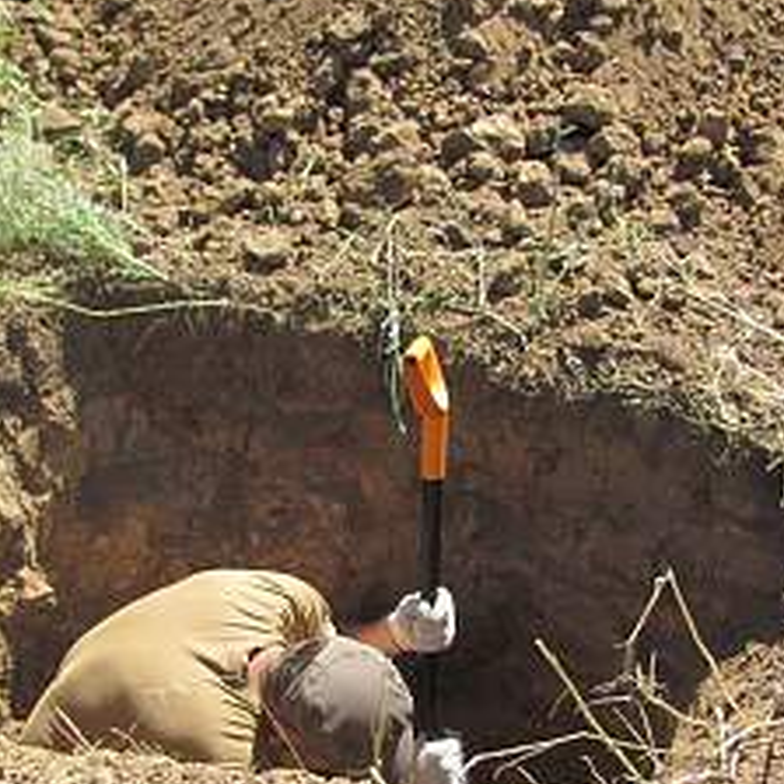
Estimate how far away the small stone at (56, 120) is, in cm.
398.6
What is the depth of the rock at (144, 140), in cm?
393.4
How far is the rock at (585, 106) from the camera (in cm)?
371.2
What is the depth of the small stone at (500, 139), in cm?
371.7
